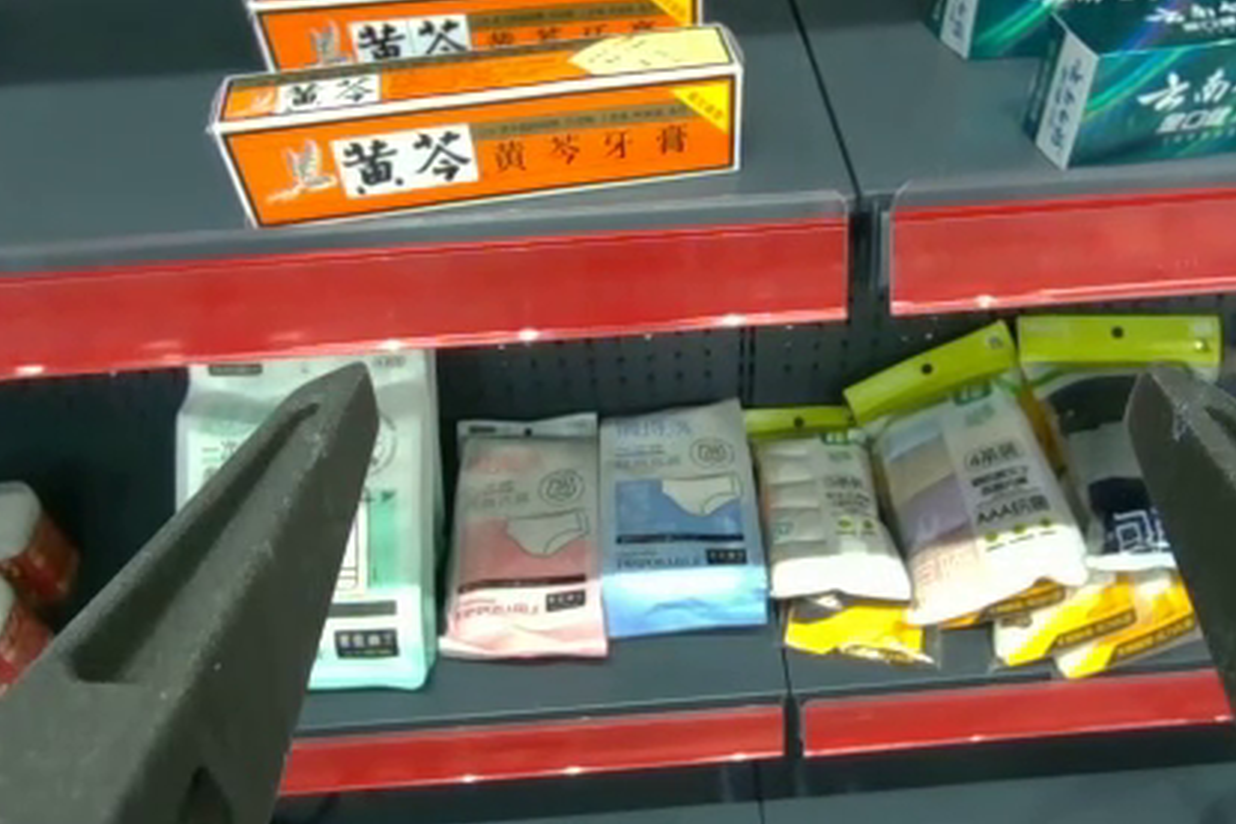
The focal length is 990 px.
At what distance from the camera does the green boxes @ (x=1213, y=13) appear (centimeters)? 36.3 cm, roughly.
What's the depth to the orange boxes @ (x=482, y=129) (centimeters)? 35.0 cm from the camera.
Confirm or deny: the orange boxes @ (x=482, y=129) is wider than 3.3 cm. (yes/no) yes
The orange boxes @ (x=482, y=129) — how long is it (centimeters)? Roughly 18.1 cm.
